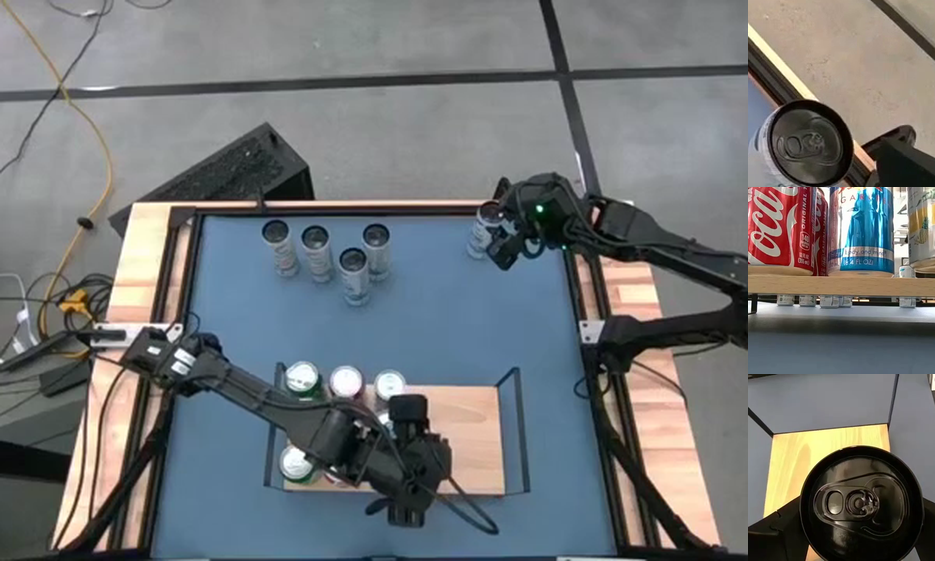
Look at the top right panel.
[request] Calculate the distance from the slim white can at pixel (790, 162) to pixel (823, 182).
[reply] 2.2 cm
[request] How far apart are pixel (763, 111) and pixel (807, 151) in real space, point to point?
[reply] 17.7 cm
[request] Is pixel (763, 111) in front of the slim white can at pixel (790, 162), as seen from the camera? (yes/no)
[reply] No
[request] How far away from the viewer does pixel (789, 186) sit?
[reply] 19.3 cm
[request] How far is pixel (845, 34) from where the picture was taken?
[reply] 167.2 cm
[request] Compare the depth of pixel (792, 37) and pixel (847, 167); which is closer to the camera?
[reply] Pixel (847, 167)
